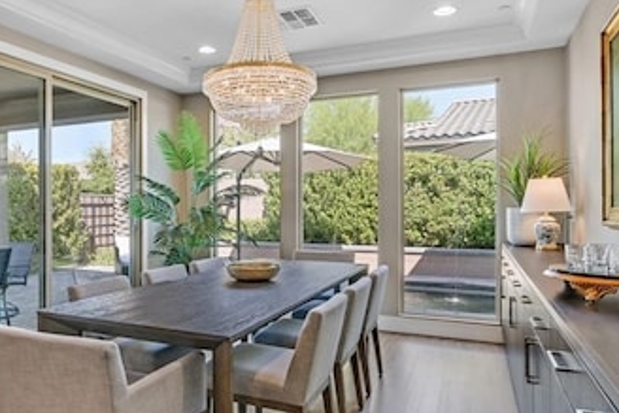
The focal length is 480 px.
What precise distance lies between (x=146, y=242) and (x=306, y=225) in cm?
182

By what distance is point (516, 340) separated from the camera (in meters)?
3.08

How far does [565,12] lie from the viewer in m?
3.71

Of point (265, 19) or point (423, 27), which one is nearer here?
point (265, 19)

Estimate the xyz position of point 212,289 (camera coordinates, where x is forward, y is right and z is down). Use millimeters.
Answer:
(2736, -578, 478)

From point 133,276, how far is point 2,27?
9.04 feet

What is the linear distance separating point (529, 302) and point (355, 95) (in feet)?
10.6

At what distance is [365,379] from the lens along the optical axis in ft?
10.6

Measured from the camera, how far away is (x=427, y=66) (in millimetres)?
4933

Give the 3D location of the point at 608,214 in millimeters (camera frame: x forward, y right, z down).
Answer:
(2932, 1637, 42)

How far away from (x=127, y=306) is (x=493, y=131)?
3.87 metres

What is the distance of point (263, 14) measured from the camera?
10.4 ft

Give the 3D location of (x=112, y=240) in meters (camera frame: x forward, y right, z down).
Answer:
(4.89, -2.11, 0.36)

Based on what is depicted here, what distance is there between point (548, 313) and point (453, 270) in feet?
10.5

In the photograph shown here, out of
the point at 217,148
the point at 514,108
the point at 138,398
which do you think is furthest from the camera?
the point at 217,148

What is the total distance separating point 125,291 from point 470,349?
10.2 feet

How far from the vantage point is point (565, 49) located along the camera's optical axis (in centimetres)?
455

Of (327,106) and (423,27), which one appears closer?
(423,27)

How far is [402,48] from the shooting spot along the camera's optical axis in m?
4.67

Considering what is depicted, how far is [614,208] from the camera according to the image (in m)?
2.81

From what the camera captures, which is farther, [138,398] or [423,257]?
[423,257]

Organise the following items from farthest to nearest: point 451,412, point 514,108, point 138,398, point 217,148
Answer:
point 217,148, point 514,108, point 451,412, point 138,398

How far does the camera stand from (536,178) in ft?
12.6
